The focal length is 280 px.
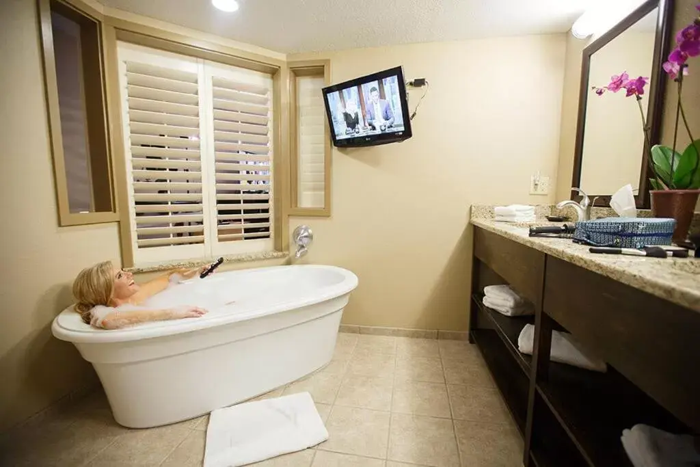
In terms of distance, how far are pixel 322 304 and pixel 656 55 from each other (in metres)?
1.94

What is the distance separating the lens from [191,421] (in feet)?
4.53

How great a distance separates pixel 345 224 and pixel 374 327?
890 mm

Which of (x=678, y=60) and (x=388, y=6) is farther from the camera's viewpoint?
(x=388, y=6)

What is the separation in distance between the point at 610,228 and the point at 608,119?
1.06 metres

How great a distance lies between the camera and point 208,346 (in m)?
1.32

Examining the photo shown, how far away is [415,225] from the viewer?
219 centimetres

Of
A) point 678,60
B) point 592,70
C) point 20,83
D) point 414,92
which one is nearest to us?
point 678,60

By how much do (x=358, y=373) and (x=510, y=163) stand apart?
1809mm

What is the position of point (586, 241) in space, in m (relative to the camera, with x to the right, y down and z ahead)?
(0.82, 0.03, 0.96)

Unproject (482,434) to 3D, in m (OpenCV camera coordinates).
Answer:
(0.62, 0.95, 1.31)

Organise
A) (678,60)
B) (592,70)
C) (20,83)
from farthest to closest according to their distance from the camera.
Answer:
(592,70) > (20,83) > (678,60)

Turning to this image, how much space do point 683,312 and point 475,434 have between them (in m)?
1.13

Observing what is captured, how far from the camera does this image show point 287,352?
1.59 meters

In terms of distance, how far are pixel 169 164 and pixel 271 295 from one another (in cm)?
116

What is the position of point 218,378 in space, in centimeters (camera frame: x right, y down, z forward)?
(-66, 73, 139)

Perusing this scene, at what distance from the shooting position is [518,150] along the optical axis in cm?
201

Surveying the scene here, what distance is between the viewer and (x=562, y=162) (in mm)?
1930

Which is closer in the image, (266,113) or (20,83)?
(20,83)

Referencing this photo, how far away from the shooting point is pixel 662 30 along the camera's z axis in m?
1.17

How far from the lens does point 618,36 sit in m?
1.42

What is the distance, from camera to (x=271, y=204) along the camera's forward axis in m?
2.31

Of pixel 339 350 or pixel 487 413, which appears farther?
pixel 339 350
